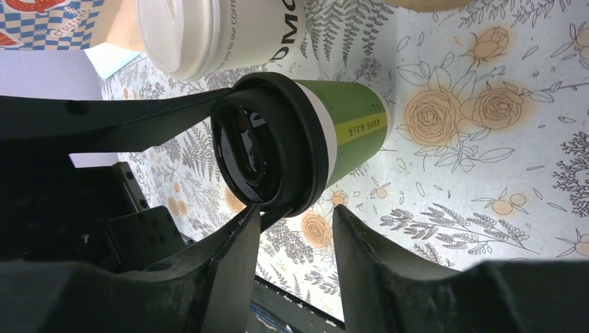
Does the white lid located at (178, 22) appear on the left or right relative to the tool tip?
Should be left.
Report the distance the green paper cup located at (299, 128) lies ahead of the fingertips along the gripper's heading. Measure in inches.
That'd be 1.3 in.
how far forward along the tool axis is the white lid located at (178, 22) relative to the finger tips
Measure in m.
Still 0.105 m.
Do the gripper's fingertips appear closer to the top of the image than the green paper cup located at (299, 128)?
No.
